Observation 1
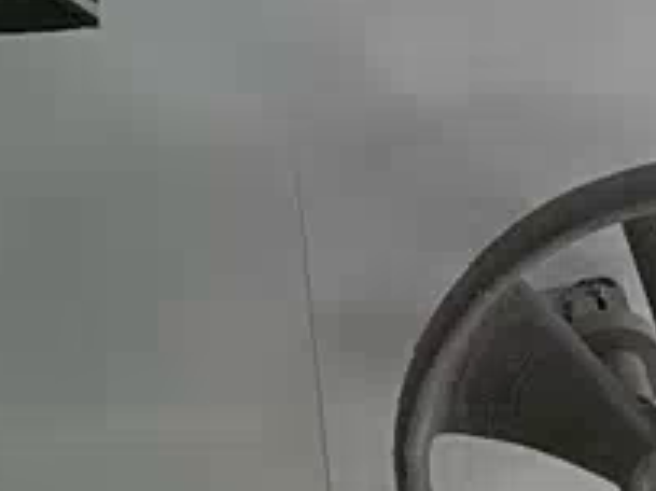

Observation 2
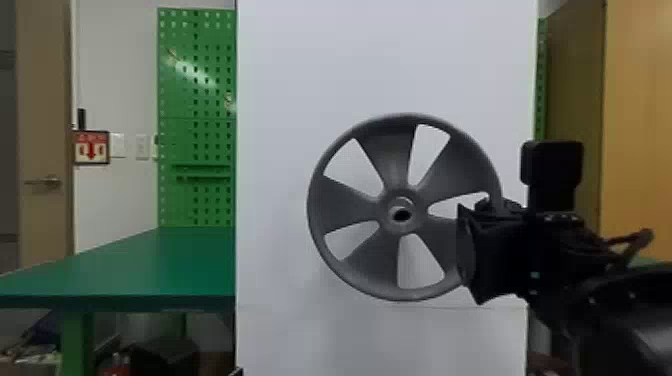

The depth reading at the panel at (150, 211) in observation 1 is nineteen inches.
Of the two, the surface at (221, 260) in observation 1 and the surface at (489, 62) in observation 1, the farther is the surface at (221, 260) in observation 1.
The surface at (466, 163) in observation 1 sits seventeen inches from the camera.
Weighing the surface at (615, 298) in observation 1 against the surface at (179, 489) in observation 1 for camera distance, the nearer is the surface at (615, 298) in observation 1.
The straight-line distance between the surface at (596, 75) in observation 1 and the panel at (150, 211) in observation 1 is twelve inches.
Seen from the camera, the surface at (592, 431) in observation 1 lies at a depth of twelve inches.
